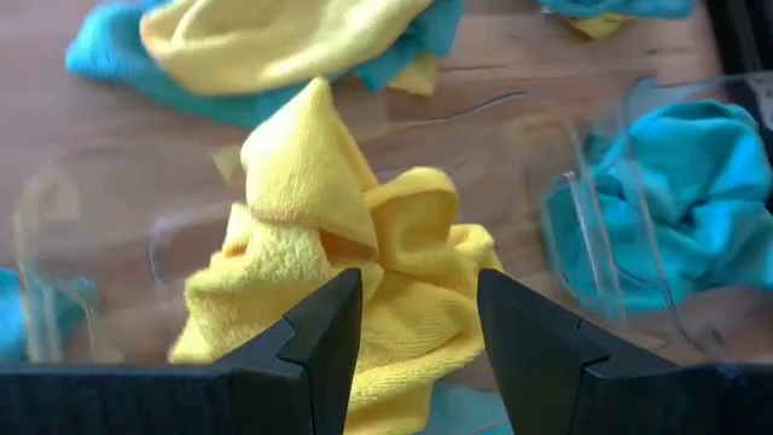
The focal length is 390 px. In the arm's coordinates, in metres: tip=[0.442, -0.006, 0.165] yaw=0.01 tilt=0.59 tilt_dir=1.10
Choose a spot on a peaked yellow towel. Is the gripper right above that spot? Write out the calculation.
Peaked yellow towel: pixel (350, 230)
Spot straight below the gripper: (332, 287)
Gap right in the image ≈ -0.010 m, after correcting for the viewing angle (in raw pixels, the point is right of the landing spot)
Gap up in the image ≈ 0.024 m
Image right, in the arm's axes = (cos(yaw), sin(yaw)) = (cos(0.01), sin(0.01)) = (1.000, 0.010)
Image up, in the arm's axes = (-sin(yaw), cos(yaw)) = (-0.010, 1.000)
Move = gap right × image right + gap up × image up = -0.010 × (1.000, 0.010) + 0.024 × (-0.010, 1.000) = (-0.010, 0.024) m
New position = tip + move = (0.442, -0.006) + (-0.010, 0.024) = (0.432, 0.018) m
Length of the move = √((-0.010)² + 0.024²) = 0.026 m
Lined up (within 0.02 m)? 0.026 ≥ 0.02, so no
